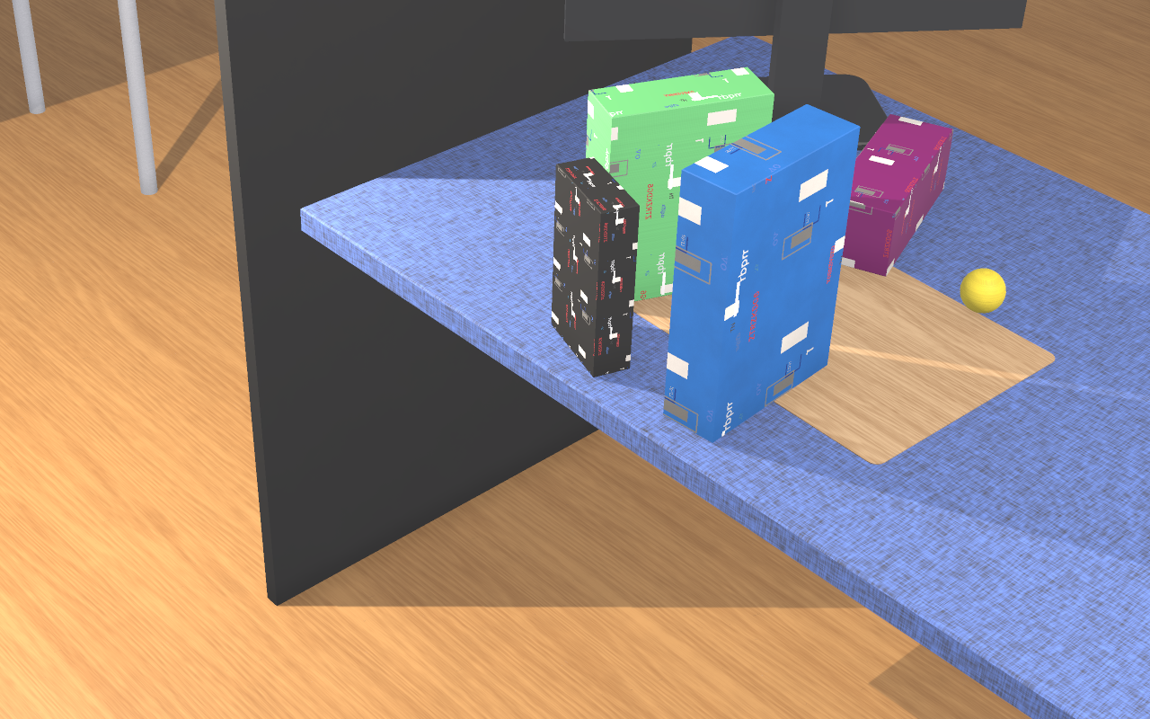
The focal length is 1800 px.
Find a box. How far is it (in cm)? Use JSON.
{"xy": [594, 265], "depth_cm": 154.9}
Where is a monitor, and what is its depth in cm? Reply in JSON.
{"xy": [791, 38], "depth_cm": 194.3}
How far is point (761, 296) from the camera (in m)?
1.491
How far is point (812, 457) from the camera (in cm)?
152.5
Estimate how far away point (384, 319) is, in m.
2.138
